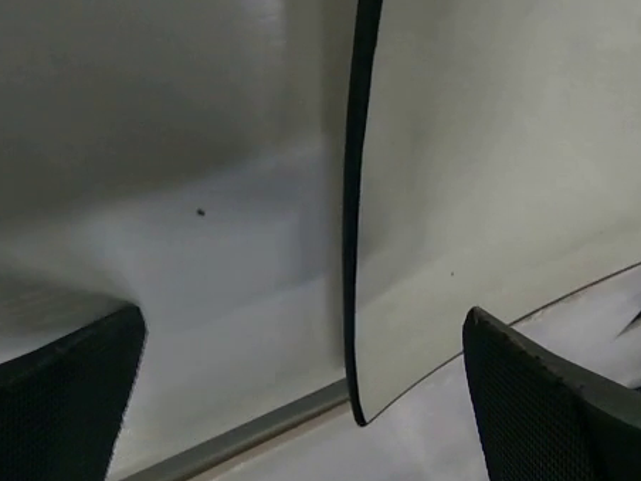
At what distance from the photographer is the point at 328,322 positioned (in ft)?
0.667

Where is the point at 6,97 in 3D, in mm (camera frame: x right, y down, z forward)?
(-53, -24, 94)

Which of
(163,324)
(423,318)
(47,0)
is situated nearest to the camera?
(47,0)

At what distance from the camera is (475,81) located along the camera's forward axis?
0.145 meters

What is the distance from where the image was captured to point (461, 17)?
0.421ft

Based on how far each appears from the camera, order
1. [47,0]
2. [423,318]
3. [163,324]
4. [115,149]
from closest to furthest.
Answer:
[47,0], [115,149], [163,324], [423,318]

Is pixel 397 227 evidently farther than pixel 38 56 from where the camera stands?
Yes

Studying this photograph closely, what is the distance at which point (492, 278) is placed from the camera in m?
0.233

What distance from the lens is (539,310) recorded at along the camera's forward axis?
0.952ft

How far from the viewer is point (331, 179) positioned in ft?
0.484

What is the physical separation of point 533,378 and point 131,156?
0.289 feet

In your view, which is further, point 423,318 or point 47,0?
point 423,318

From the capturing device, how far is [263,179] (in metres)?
0.136

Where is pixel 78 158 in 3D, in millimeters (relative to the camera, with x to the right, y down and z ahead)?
(-47, -16, 109)

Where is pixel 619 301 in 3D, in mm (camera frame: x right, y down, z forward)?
(190, 39, 352)

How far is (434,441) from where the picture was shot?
400 millimetres

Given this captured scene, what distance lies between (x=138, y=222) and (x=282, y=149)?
0.037 m

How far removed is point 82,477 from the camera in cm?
11.1

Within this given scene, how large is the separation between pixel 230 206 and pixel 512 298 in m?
0.168

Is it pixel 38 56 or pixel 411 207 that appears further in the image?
pixel 411 207

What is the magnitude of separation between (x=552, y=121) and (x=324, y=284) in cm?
8.8

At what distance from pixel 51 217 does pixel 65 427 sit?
0.139ft

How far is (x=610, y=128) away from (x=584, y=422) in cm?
14.6
